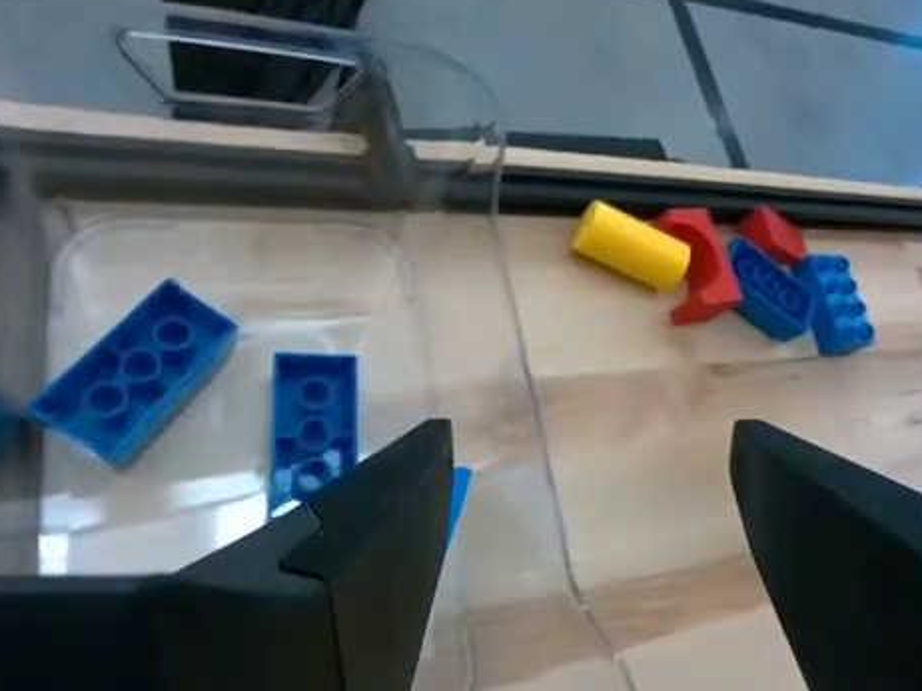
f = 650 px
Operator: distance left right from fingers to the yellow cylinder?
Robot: Right: 0.035m.
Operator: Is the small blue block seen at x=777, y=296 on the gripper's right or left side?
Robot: Right.
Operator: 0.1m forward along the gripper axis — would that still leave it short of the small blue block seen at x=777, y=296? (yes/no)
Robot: Yes.
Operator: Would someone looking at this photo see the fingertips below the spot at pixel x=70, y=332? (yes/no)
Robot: Yes.
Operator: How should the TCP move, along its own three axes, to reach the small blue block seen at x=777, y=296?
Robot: Right: 0.133m / down: 0.053m / forward: 0.277m.
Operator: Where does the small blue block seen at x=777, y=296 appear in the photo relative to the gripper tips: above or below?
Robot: Above.
